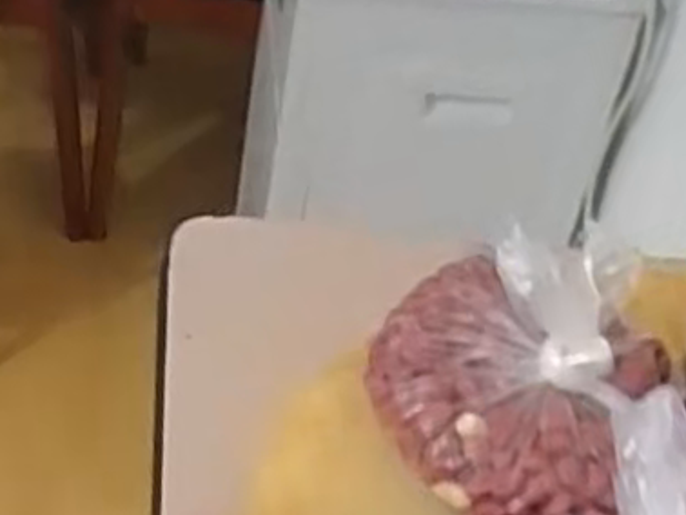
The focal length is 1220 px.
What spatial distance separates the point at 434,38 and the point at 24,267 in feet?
2.95

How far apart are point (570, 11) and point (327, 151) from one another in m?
0.27

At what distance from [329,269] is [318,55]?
0.51 m

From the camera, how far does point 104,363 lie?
5.522 ft

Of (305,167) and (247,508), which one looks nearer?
(247,508)

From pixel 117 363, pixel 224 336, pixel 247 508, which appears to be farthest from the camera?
pixel 117 363

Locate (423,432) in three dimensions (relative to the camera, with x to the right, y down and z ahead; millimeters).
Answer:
(31, 67, 484)

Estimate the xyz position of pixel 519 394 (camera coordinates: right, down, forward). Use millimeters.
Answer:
(68, 53, 487)

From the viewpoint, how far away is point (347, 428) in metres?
0.51

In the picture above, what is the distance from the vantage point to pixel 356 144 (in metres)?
1.21

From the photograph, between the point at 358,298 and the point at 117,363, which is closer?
the point at 358,298

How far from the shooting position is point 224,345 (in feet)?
2.02

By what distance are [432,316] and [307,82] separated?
0.66 meters

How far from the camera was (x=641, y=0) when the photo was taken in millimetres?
1125

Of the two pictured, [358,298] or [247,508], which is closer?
[247,508]

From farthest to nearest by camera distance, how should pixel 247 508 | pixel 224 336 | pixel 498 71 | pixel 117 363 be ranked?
1. pixel 117 363
2. pixel 498 71
3. pixel 224 336
4. pixel 247 508

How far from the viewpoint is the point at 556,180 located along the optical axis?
50.17 inches

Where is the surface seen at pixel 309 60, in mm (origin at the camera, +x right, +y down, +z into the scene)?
(-31, -182, 1124)

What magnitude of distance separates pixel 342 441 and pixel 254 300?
146mm

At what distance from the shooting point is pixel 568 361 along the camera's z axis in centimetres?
49.0

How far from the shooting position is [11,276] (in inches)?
70.08

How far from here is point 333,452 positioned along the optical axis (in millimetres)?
495

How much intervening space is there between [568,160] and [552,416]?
800mm
